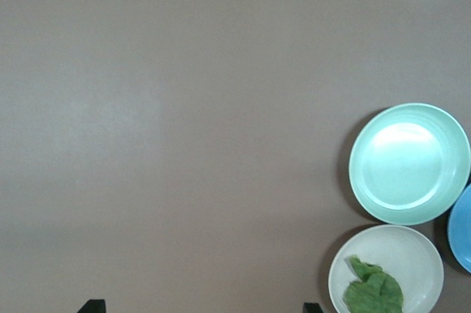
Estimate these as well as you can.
If the left and right halves of the photo were swapped, would the mint-green plate at (411, 155) end up in the left half?
yes

If this photo were printed as a transparency, would the mint-green plate at (411, 155) appear on the right or left when viewed face-down?
left

